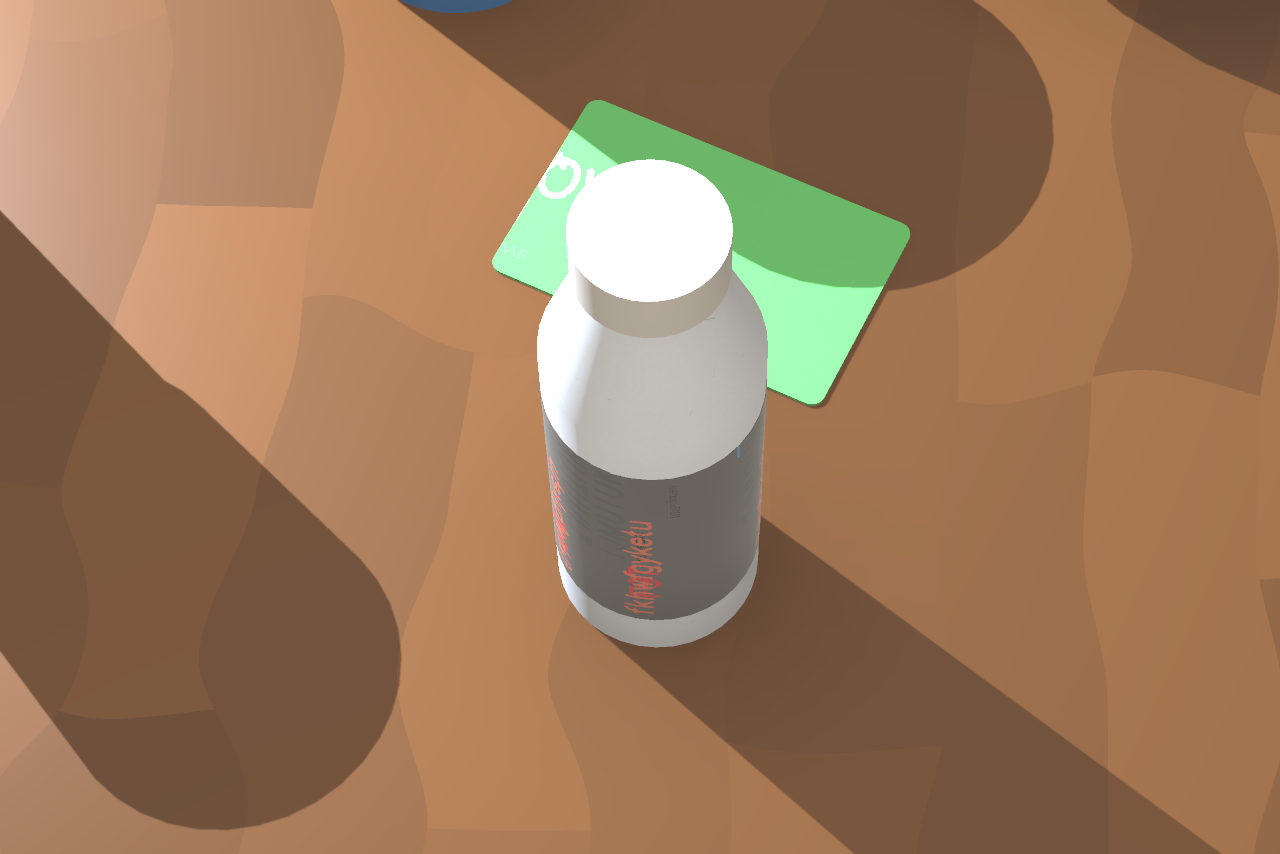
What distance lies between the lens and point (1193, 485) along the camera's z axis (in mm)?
624

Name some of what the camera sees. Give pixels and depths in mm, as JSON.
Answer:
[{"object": "bottle", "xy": [654, 408], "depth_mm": 516}]

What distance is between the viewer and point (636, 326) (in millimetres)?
497

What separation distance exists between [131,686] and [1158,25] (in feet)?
0.971

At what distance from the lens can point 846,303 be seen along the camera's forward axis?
646 mm

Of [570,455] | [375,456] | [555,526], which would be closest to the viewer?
[570,455]

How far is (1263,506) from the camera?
621 mm

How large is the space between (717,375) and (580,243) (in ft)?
0.132

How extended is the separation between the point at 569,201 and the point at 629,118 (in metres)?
0.028

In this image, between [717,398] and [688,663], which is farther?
[688,663]

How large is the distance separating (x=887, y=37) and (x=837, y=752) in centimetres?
18.8

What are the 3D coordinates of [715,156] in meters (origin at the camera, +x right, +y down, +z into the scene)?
(0.018, -0.065, 0.666)

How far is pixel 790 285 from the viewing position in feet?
2.129

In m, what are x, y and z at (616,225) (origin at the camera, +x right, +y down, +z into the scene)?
(-0.004, -0.036, 0.497)

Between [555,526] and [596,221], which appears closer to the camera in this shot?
[596,221]

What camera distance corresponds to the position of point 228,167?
0.668 metres

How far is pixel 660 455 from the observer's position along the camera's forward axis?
526 mm

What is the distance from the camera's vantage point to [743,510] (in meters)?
0.568
